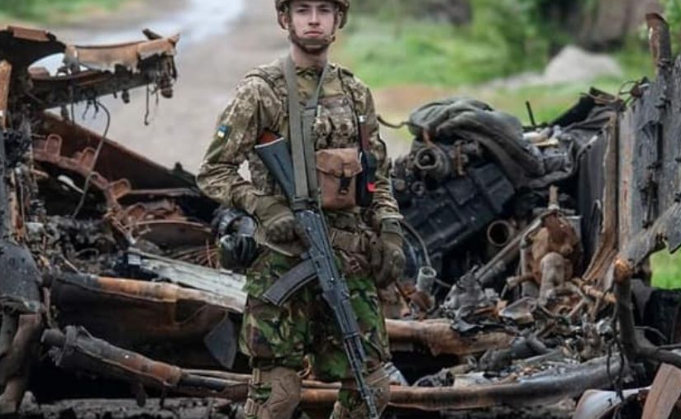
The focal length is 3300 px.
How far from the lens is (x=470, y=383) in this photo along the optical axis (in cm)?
1446

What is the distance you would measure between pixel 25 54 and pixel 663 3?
2463 centimetres

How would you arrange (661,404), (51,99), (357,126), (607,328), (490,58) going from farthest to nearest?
(490,58) → (51,99) → (607,328) → (357,126) → (661,404)

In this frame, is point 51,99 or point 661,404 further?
point 51,99

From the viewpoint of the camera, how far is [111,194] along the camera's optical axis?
18452 mm

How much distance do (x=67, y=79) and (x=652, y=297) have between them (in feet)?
11.0

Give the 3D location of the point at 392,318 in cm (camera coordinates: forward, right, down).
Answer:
(1599, 25, 53)

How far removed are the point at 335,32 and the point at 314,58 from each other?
1.26ft

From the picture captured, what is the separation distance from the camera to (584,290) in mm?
16296

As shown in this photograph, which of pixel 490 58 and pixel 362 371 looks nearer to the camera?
pixel 362 371

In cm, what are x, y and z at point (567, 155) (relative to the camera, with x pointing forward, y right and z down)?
(1861, 128, -30)

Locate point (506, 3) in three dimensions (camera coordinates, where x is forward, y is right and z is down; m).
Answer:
(62.06, 3.11, -3.87)

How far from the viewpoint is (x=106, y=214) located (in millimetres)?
18103

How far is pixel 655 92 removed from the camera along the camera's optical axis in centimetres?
1549

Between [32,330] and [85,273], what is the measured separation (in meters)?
1.55

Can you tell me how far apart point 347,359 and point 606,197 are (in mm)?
4794

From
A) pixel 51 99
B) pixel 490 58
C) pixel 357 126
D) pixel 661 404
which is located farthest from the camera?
pixel 490 58

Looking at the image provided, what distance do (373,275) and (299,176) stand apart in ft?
1.86

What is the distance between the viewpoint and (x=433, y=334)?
1528 centimetres

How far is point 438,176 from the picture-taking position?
18.1m

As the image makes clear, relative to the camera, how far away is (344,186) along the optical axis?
12295 millimetres

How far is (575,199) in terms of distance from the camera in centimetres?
1862
